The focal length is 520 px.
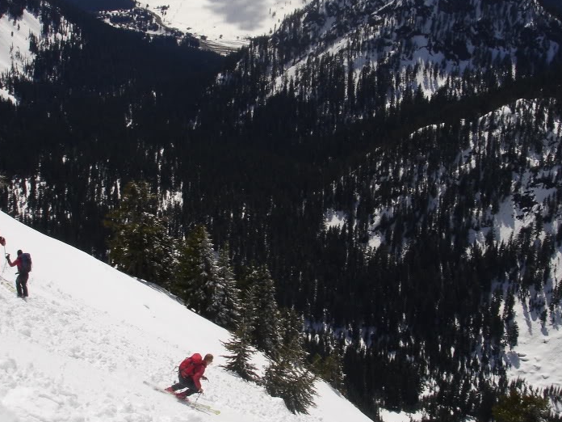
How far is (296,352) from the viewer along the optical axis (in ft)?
129

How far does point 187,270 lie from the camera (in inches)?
2103

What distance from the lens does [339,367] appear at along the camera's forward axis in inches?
2733

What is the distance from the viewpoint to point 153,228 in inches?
2180

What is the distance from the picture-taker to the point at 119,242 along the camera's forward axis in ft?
182

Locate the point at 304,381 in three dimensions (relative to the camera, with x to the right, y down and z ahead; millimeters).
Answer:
(1380, 10166, 31280)

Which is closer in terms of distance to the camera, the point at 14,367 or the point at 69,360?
the point at 14,367

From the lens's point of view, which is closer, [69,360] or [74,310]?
[69,360]

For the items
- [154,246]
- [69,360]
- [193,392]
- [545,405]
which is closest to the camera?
[69,360]

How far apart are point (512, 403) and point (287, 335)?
34696 mm

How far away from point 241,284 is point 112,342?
155 ft

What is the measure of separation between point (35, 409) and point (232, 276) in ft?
169

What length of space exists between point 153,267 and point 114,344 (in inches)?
1384

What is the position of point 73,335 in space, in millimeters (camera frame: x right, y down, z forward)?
(-7985, 4789, 19639)

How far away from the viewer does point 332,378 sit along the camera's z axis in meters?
66.3

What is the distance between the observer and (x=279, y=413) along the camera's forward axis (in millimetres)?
25612

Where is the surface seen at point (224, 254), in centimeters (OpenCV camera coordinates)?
(-641, 484, 5772)

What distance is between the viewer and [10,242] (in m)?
31.1

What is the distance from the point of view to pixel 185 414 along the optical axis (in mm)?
15184

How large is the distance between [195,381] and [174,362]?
5873 mm

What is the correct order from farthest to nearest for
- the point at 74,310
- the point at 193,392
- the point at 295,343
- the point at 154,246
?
the point at 154,246, the point at 295,343, the point at 74,310, the point at 193,392

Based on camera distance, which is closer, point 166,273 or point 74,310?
point 74,310

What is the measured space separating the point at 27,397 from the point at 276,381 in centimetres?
2200
